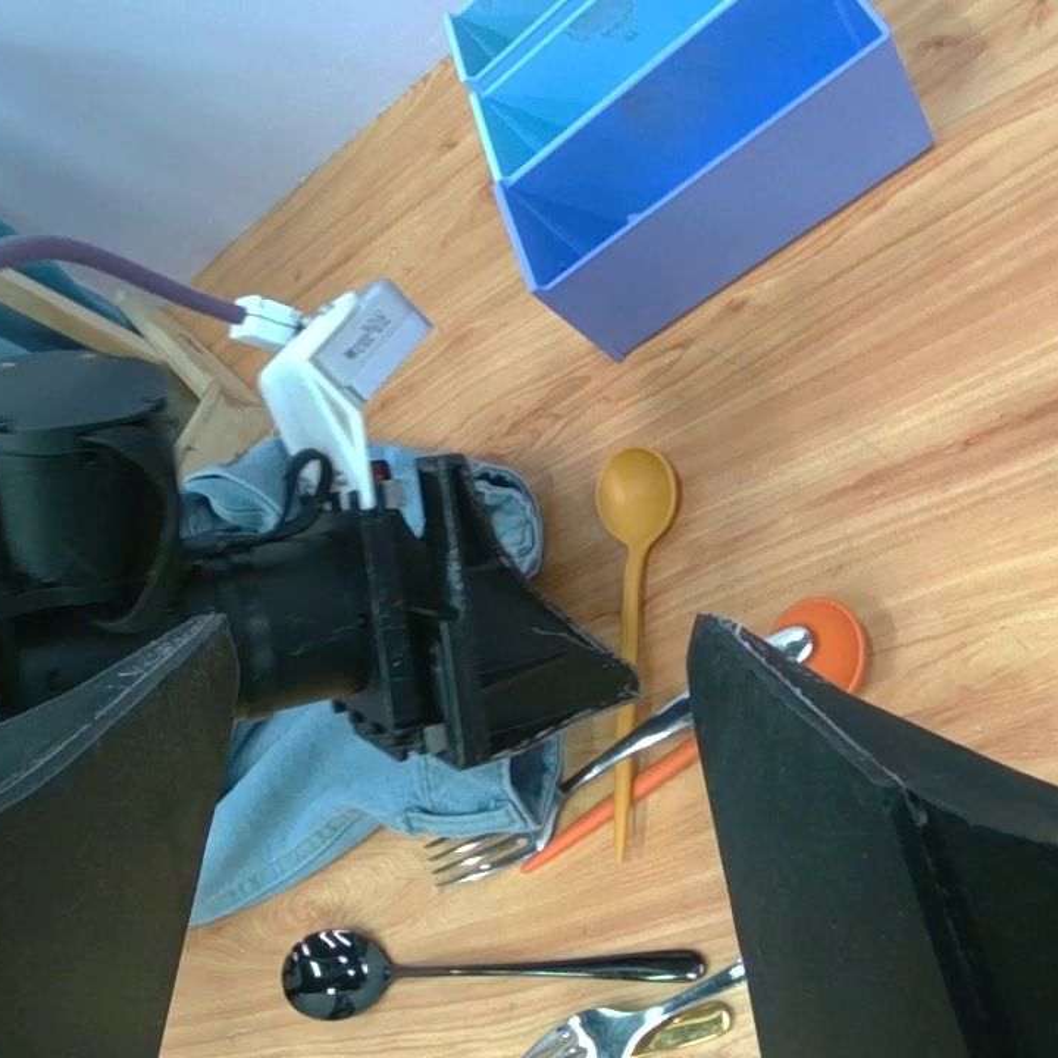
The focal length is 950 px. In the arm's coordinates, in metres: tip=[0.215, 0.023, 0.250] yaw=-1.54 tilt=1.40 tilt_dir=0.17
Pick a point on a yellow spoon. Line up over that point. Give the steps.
Yellow spoon: at (639, 490)
Going straight down, the gripper lands at: (910, 827)
Offset right in the picture: about -0.080 m
Offset up in the picture: about 0.152 m
Picture right, in the arm's axes = (cos(yaw), sin(yaw)) = (cos(-1.54), sin(-1.54)) = (0.031, -1.000)
Picture up, in the arm's axes = (-sin(yaw), cos(yaw)) = (1.000, 0.031)
Move = offset right * picture right + offset up * picture up = -0.080 * (0.031, -1.000) + 0.152 * (1.000, 0.031) = (0.150, 0.085) m
New position = tip + move = (0.215, 0.023) + (0.150, 0.085) = (0.365, 0.108) m
Distance to move = sqrt(0.150^2 + 0.085^2) = 0.172 m
Lined up already (within 0.02 m)? 0.172 >= 0.02, so no
